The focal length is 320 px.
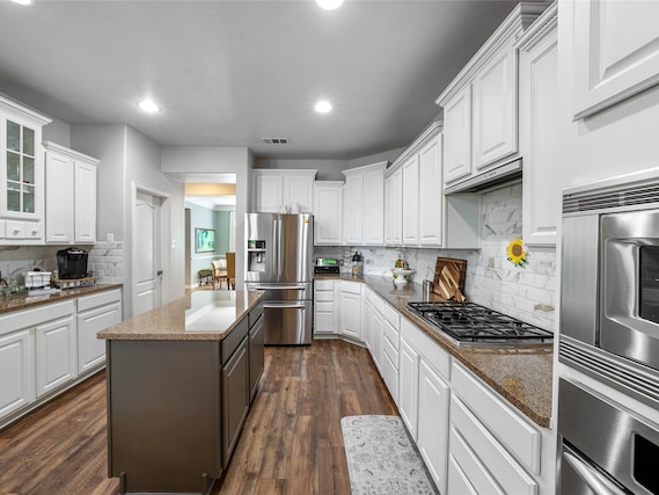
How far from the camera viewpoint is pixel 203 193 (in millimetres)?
7292

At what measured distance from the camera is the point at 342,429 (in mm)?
2308

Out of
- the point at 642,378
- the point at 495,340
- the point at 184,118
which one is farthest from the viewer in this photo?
the point at 184,118

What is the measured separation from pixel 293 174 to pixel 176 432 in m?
3.62

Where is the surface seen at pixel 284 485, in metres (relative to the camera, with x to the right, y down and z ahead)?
(-0.26, 1.32, 1.77)

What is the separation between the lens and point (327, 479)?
1832 mm

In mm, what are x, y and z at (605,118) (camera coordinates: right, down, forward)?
(605, -283, 729)

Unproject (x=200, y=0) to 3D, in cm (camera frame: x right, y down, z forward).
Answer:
(-72, -137, 174)

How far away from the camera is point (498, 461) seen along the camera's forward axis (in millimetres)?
1112

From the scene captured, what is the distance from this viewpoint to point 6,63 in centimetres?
229

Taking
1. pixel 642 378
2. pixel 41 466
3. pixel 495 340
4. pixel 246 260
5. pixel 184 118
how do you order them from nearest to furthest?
pixel 642 378 < pixel 495 340 < pixel 41 466 < pixel 184 118 < pixel 246 260

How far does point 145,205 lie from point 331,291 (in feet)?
8.78

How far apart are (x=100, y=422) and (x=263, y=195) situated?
3.17 meters

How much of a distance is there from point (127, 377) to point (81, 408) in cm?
145

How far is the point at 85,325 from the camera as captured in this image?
2.86m

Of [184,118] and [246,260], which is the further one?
[246,260]

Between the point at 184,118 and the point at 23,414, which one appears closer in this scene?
the point at 23,414

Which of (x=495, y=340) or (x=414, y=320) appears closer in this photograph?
(x=495, y=340)

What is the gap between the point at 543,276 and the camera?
175cm

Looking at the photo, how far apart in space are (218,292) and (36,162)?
1938 millimetres

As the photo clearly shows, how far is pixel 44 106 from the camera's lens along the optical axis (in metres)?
2.99

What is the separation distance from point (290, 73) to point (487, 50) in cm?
142

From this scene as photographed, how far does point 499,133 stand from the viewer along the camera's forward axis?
163 cm
